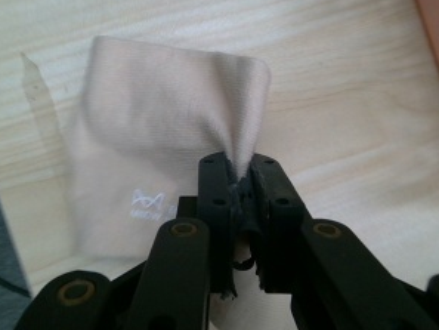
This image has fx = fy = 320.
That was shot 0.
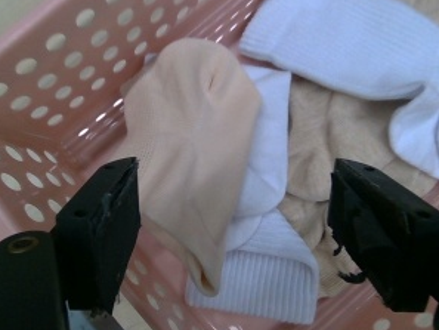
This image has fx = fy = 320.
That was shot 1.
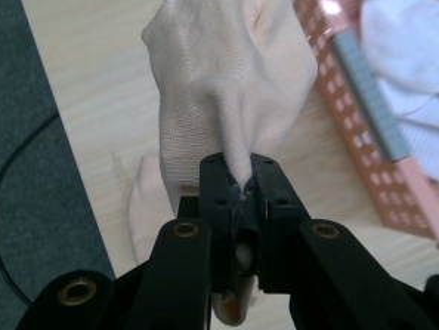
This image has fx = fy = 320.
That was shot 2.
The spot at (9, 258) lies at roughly 85 centimeters from the camera.
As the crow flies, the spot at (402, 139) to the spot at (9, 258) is 99 centimeters.
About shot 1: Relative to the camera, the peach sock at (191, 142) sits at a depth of 15 centimeters.
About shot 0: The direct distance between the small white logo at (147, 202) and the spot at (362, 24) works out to 13 centimeters.
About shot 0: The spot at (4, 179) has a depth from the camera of 14 centimeters.
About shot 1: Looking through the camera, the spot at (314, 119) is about 18 centimeters away.
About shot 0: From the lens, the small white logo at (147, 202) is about 12 centimeters away.
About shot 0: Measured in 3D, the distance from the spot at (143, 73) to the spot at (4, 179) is 8 centimeters.
